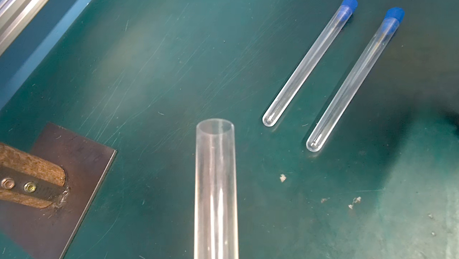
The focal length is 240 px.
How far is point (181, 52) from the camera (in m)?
0.317
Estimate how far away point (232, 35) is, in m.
0.302
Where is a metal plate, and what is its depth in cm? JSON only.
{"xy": [41, 229], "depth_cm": 27.9}
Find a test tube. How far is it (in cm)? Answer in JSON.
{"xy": [370, 55], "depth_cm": 23.8}
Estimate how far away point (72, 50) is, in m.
0.391
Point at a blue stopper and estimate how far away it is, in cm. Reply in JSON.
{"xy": [396, 12], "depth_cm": 23.8}
